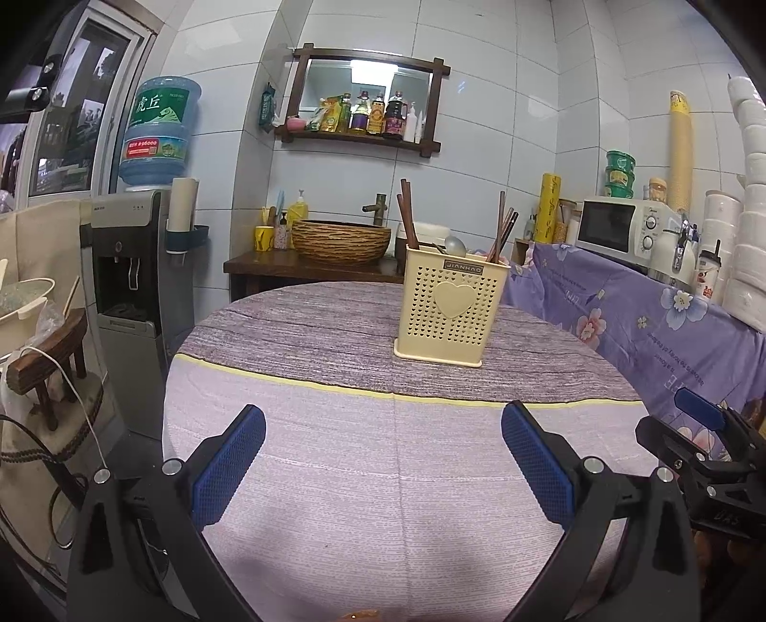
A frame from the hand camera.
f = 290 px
Prompt: If the camera pans right, will the microwave at (618, 225) drift toward the middle of the frame?
Response: Yes

Prompt: Which side of the image centre is crowded by the microwave at (618, 225), left or right?
Response: Right

